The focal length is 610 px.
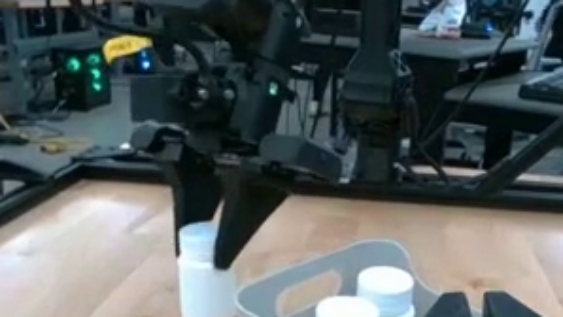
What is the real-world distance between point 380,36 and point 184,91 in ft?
1.13

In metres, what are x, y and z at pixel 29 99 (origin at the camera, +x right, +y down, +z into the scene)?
(-1.453, -0.340, 4.060)

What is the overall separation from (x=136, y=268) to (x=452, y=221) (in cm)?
35.6

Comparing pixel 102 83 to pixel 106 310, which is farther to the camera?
pixel 102 83

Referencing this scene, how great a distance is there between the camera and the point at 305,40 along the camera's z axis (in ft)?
1.65

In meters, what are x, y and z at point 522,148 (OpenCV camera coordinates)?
(0.321, -0.016, 0.778)

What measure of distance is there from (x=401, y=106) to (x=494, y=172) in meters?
0.16

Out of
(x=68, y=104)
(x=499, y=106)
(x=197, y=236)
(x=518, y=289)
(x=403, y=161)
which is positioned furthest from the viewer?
(x=68, y=104)

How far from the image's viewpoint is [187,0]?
0.42 meters

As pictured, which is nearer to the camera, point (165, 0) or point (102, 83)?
point (165, 0)

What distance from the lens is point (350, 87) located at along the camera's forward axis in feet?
2.41

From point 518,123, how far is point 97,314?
0.90 meters

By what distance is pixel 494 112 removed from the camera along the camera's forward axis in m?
1.17

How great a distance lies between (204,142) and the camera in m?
0.46

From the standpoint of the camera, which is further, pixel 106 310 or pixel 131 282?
pixel 131 282

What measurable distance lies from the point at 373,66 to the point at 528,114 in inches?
21.43

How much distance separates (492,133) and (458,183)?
46.9 centimetres

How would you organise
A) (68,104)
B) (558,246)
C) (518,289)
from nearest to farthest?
(518,289)
(558,246)
(68,104)

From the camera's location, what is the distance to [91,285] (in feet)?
1.80

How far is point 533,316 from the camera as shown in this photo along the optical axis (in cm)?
8.6

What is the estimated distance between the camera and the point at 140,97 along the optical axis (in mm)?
439

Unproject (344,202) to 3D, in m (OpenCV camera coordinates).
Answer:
(0.081, 0.056, 0.770)

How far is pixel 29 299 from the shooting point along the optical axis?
0.53 metres
